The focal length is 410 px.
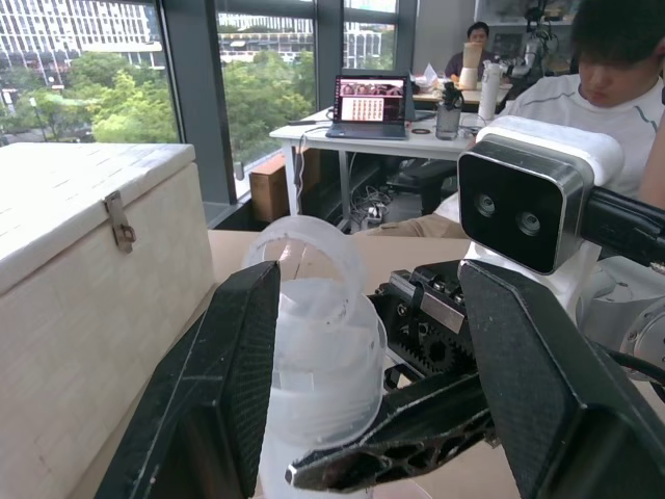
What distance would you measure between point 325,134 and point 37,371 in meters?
1.47

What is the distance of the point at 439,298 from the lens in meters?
0.14

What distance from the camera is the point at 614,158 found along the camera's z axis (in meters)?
0.11

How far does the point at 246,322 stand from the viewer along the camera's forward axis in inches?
2.96

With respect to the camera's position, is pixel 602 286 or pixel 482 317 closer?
pixel 482 317

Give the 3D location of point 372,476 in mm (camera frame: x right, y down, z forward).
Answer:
(9, 56, 101)

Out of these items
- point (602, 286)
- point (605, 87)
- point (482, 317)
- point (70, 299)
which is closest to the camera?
point (482, 317)

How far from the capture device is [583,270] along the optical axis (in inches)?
5.31

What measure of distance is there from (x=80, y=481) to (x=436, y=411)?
0.29 meters

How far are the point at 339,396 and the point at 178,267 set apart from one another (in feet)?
1.12

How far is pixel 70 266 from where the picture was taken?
0.871 feet

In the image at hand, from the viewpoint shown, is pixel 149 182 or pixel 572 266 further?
pixel 149 182

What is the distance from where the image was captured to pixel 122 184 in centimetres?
31.9

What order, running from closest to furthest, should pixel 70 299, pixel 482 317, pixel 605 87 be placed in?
pixel 482 317 → pixel 70 299 → pixel 605 87

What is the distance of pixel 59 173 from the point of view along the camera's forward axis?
1.135 ft

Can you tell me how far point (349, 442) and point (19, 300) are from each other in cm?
22.6

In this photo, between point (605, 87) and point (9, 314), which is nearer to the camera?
point (9, 314)

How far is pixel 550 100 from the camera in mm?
1056

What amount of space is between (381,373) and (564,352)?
52mm

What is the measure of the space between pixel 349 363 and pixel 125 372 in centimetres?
29.2

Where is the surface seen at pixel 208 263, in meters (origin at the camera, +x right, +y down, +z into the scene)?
(-0.147, 0.014, 0.474)

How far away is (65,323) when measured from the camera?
0.26 m

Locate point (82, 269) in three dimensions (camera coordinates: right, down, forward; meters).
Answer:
(-0.173, 0.013, 0.277)
